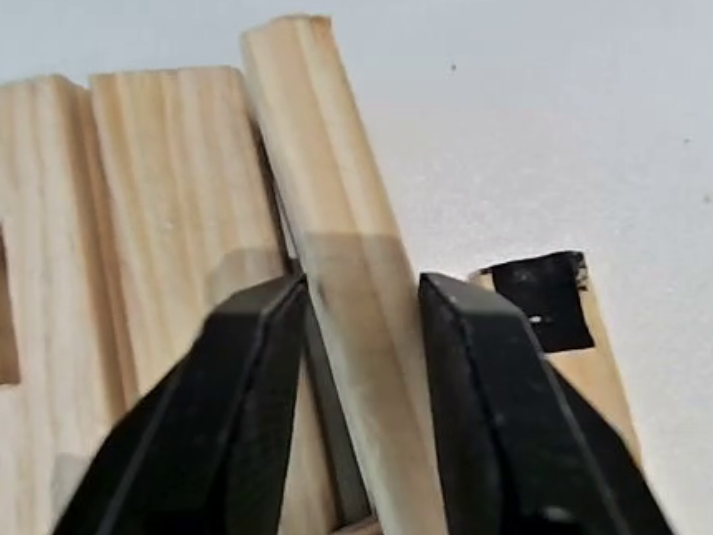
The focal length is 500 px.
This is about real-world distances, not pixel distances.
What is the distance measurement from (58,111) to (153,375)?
0.067 m

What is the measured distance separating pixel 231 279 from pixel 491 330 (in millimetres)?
65

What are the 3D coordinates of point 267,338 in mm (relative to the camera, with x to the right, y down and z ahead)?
(-13, 10, 74)

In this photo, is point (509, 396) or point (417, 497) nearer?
point (509, 396)

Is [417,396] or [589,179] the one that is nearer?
[417,396]

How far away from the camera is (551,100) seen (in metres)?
0.136

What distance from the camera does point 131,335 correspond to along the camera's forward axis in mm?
115

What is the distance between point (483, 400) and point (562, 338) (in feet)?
0.207

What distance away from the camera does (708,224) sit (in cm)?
12.9

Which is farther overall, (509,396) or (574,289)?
(574,289)

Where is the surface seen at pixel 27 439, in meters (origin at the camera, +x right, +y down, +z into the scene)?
(-0.071, 0.037, 0.110)

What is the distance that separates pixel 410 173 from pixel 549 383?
0.083m

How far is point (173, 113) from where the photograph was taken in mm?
122

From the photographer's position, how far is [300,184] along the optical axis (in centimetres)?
11.3

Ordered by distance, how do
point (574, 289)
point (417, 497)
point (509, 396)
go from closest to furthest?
point (509, 396) → point (417, 497) → point (574, 289)

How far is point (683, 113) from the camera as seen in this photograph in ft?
0.436

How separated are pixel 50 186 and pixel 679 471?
0.164 metres

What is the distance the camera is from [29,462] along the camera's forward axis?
4.33 inches

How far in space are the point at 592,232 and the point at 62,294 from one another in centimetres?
13.0

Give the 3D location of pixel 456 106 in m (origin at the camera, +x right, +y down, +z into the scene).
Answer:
(0.028, -0.045, 0.138)

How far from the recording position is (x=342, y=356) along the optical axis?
0.338 ft

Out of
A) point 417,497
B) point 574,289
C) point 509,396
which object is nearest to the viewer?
point 509,396

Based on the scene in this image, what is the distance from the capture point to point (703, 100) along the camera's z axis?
0.133m
